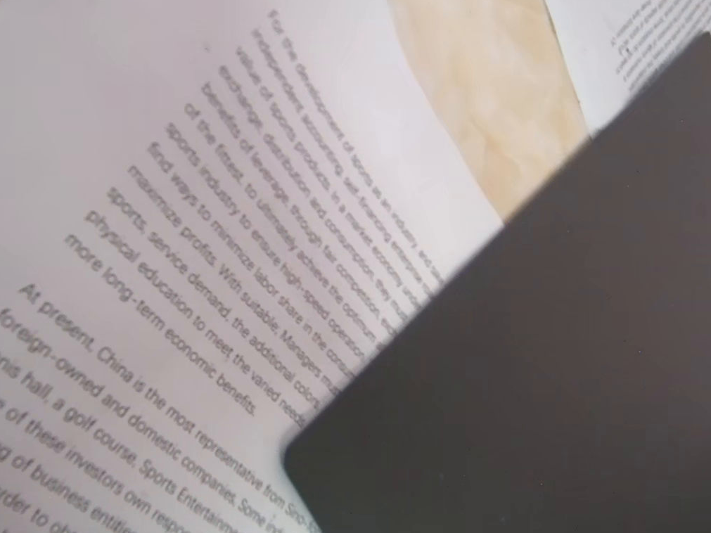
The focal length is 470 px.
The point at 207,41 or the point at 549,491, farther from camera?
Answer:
the point at 549,491
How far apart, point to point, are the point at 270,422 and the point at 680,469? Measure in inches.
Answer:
9.1 inches
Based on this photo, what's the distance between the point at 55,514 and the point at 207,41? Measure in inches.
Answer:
4.0 inches
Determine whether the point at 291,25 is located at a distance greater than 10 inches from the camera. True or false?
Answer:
false
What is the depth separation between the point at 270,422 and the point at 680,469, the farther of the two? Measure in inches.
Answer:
5.5 inches
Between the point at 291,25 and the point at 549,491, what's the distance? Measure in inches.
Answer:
6.8 inches
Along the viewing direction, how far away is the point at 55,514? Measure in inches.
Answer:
3.2 inches
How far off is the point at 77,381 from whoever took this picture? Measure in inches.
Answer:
3.4 inches
